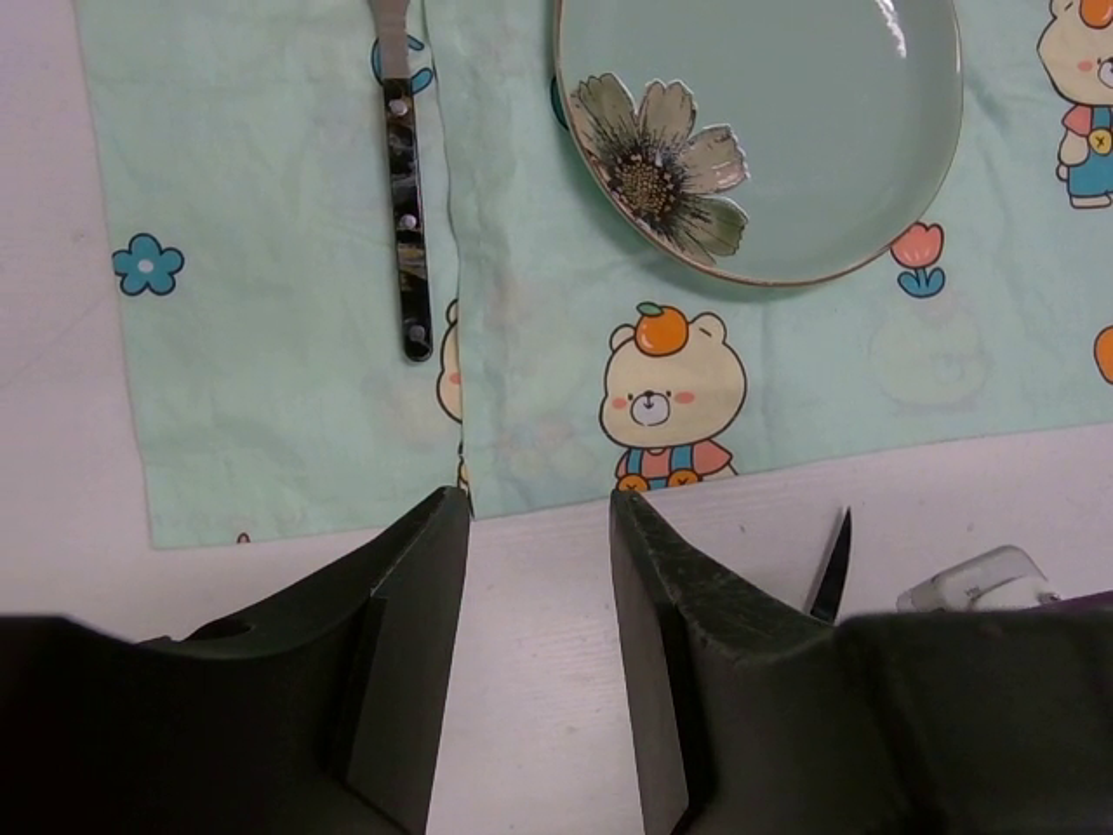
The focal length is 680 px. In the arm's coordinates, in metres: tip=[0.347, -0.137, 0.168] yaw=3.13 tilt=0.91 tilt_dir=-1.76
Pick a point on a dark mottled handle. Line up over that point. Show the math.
Dark mottled handle: pixel (395, 87)
Going straight down, the gripper lands at: (473, 463)
Error right in the picture ≈ -0.032 m
Error up in the picture ≈ 0.158 m
Picture right, in the arm's axes = (cos(yaw), sin(yaw)) = (cos(3.13), sin(3.13)) = (-1.000, 0.012)
Picture up, in the arm's axes = (-sin(yaw), cos(yaw)) = (-0.012, -1.000)
Move = error right × picture right + error up × picture up = -0.032 × (-1.000, 0.012) + 0.158 × (-0.012, -1.000) = (0.030, -0.158) m
Target = tip + move = (0.347, -0.137) + (0.030, -0.158) = (0.377, -0.295) m
Length of the move = √(0.030² + (-0.158)²) = 0.161 m
Lined up to begin with (within 0.02 m)? 0.161 ≥ 0.02, so no
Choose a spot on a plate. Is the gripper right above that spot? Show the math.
Plate: pixel (771, 138)
Going straight down, the gripper lands at: (473, 463)
Error right in the picture ≈ 0.140 m
Error up in the picture ≈ 0.152 m
Picture right, in the arm's axes = (cos(yaw), sin(yaw)) = (cos(3.13), sin(3.13)) = (-1.000, 0.012)
Picture up, in the arm's axes = (-sin(yaw), cos(yaw)) = (-0.012, -1.000)
Move = error right × picture right + error up × picture up = 0.140 × (-1.000, 0.012) + 0.152 × (-0.012, -1.000) = (-0.142, -0.150) m
Target = tip + move = (0.347, -0.137) + (-0.142, -0.150) = (0.205, -0.287) m
Length of the move = √((-0.142)² + (-0.150)²) = 0.207 m
Lined up (within 0.02 m)? 0.207 ≥ 0.02, so no
